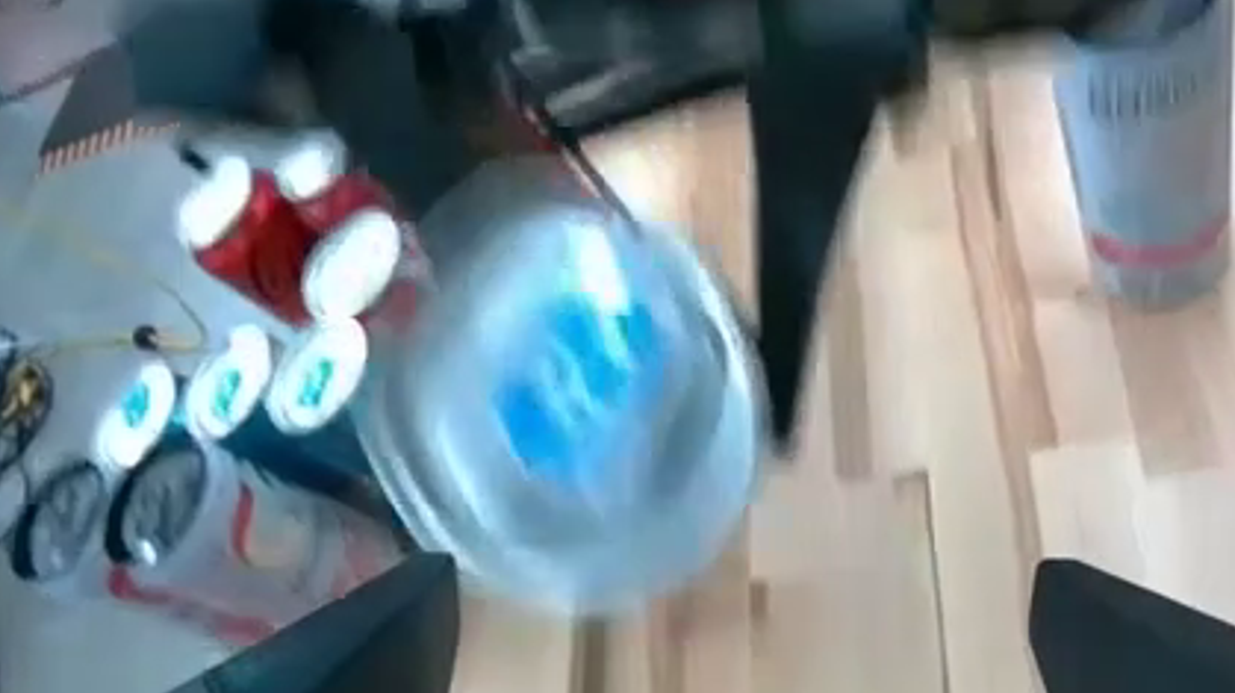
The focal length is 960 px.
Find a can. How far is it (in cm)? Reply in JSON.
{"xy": [1145, 78], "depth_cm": 30.9}
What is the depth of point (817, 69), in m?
0.16
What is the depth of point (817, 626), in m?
0.43
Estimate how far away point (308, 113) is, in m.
0.18
